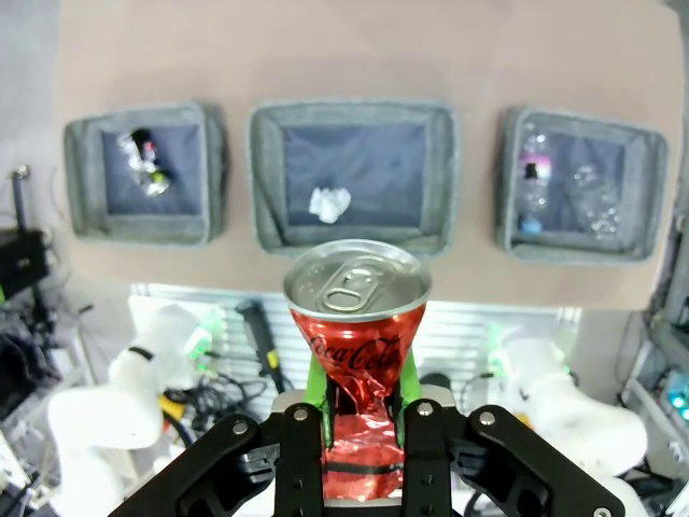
Work out how far point (74, 49) is from the camera's viewpoint. Use cm. Answer in a sentence.
I'd estimate 54.4 cm.
Work out how far point (430, 484) is from the camera's viewpoint. Use cm. Tell me briefly.
Maybe 7.8 cm.
From where this photo was taken, how far away is point (572, 281)? Use cm. Tell me briefly.
62.2 cm, roughly.
Depth to point (376, 14), please. Use cm. Answer in a sentence.
The camera is 50.4 cm from point (376, 14).
How far would I have to move to get from point (430, 484) to point (572, 281) in a straight line? Use cm. Tell me briefly.
67.2 cm or so.
Between point (376, 14) and point (364, 237), how far is it? Use cm. Tell me briefly.
35.2 cm or so.
How far is point (346, 42) from me, looking through this camera? Use cm. Tell me briefly.
52.4 cm or so.
What is the distance between the camera and point (100, 61)? Use cm. Tell me briefly.
55.2 cm, roughly.
